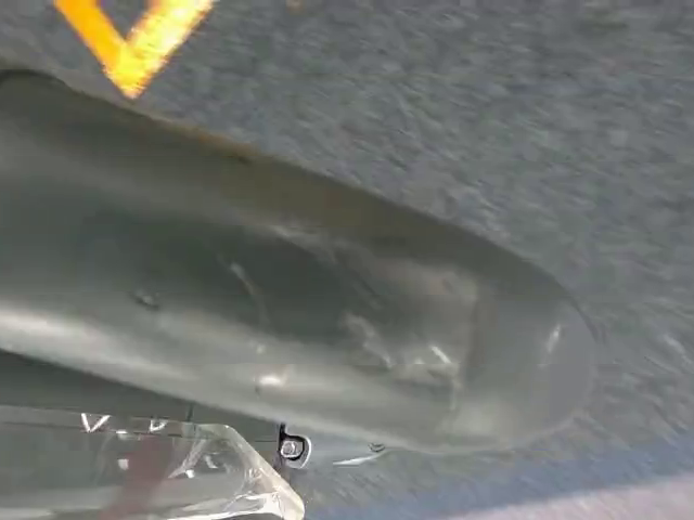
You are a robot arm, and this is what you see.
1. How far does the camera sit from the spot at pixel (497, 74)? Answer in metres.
0.667 m
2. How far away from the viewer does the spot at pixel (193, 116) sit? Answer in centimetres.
80.9 cm
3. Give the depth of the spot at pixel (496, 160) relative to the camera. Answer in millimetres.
714 mm
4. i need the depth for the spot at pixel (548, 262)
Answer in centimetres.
75.3 cm
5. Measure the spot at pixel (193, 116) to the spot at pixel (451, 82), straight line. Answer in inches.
17.2 in
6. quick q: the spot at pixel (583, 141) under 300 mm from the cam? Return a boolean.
false
